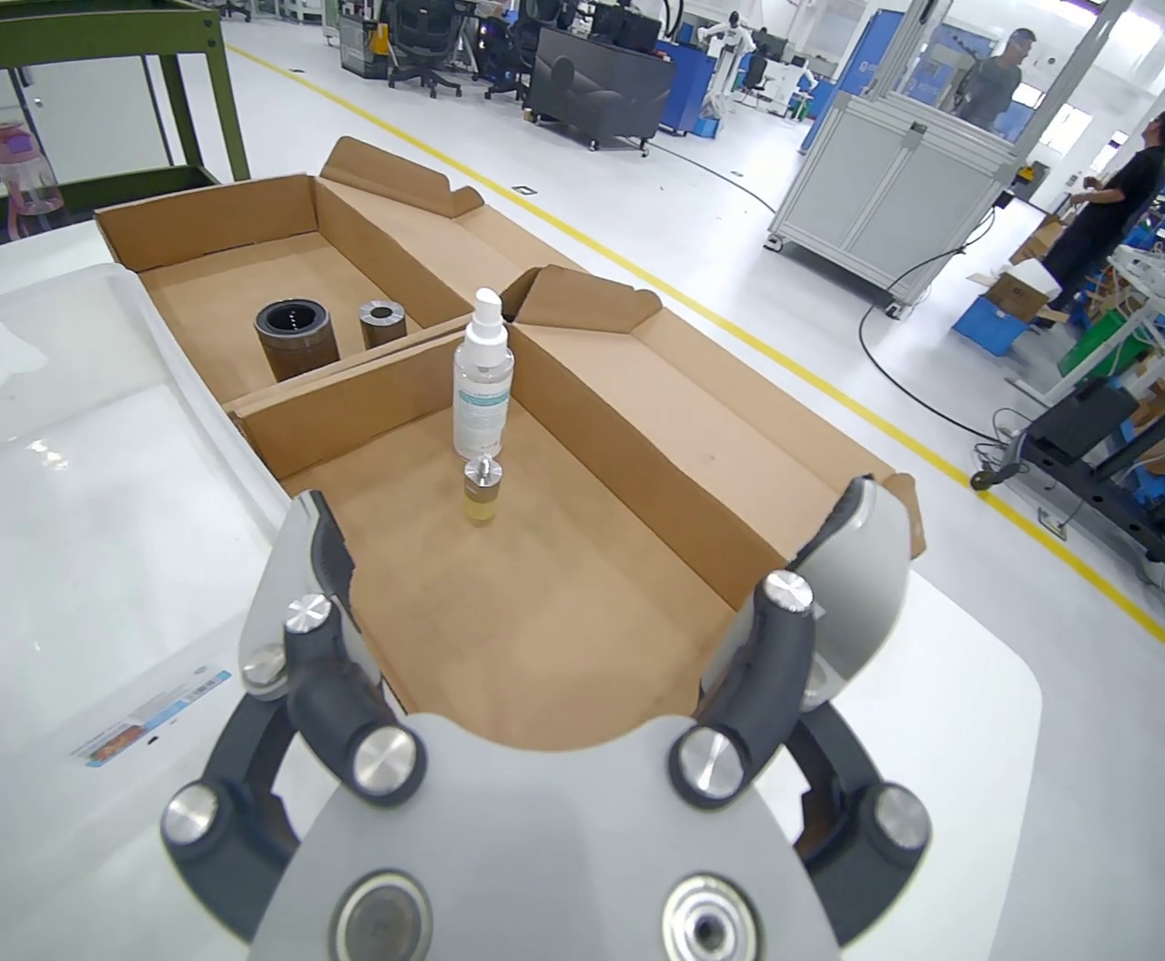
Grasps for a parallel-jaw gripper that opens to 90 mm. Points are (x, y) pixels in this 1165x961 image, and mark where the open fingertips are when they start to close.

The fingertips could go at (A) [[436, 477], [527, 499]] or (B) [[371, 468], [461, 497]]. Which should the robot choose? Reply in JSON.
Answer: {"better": "A", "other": "finger_hits_object"}

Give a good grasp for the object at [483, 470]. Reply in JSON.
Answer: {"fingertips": [[451, 491], [510, 491]]}

